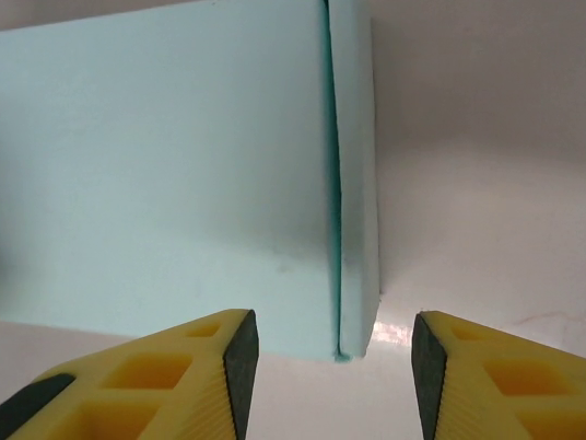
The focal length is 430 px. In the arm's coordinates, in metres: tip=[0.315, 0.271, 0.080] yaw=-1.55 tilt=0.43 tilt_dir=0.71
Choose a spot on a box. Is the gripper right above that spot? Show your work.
Box: at (179, 152)
Spot straight below the gripper: (361, 285)
Offset right in the picture ≈ -0.055 m
Offset up in the picture ≈ 0.036 m
Picture right, in the arm's axes = (cos(yaw), sin(yaw)) = (cos(-1.55), sin(-1.55)) = (0.021, -1.000)
Picture up, in the arm's axes = (-sin(yaw), cos(yaw)) = (1.000, 0.021)
Move = offset right * picture right + offset up * picture up = -0.055 * (0.021, -1.000) + 0.036 * (1.000, 0.021) = (0.035, 0.056) m
Target = tip + move = (0.315, 0.271) + (0.035, 0.056) = (0.350, 0.327) m
Length of the move = sqrt(0.035^2 + 0.056^2) = 0.066 m
Lined up (within 0.02 m)? 0.066 >= 0.02, so no
